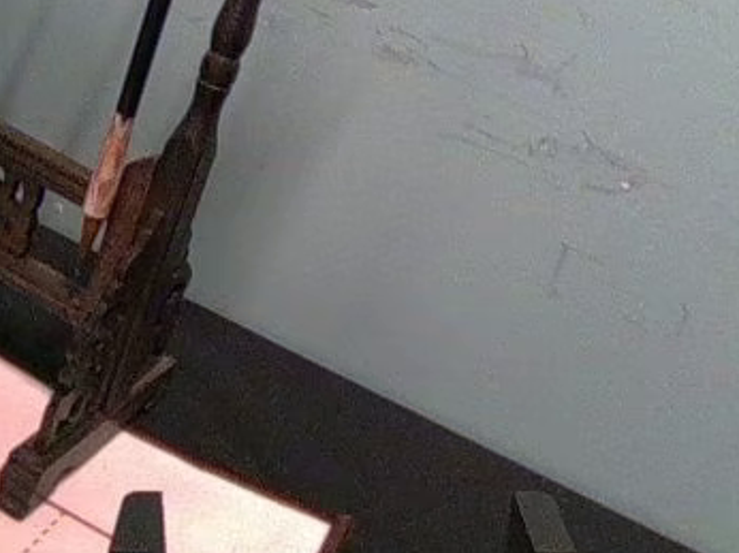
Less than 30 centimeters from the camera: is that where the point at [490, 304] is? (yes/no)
no
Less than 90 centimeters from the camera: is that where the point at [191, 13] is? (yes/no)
yes
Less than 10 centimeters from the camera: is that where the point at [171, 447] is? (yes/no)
no
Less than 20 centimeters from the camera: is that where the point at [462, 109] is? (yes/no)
no
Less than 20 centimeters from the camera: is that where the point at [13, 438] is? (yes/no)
no
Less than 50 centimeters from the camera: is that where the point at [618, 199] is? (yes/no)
yes
